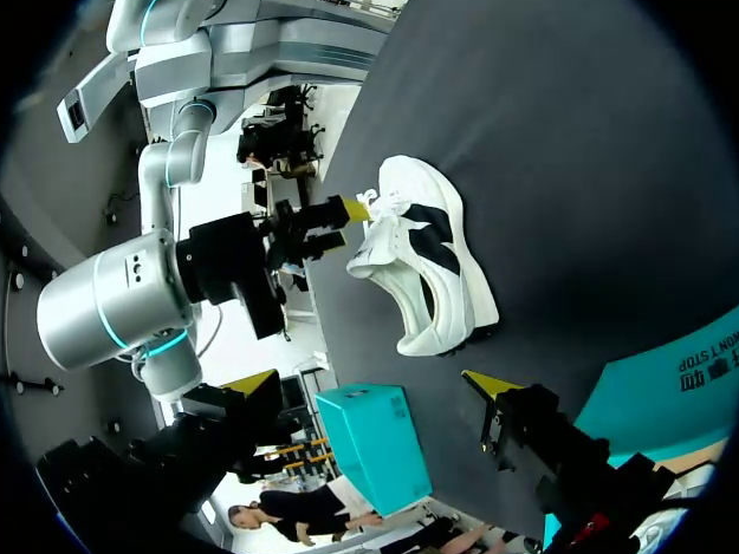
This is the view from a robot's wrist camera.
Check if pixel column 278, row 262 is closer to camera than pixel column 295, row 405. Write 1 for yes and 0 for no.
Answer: 1
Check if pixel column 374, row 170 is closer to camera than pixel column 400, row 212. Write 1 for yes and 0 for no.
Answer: 0
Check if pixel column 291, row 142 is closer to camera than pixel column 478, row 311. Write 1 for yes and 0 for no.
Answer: 0
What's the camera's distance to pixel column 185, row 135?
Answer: approximately 43.0 centimetres
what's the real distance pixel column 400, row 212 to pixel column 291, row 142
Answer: approximately 332.2 centimetres
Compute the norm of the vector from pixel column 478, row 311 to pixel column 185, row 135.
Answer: approximately 73.9 centimetres
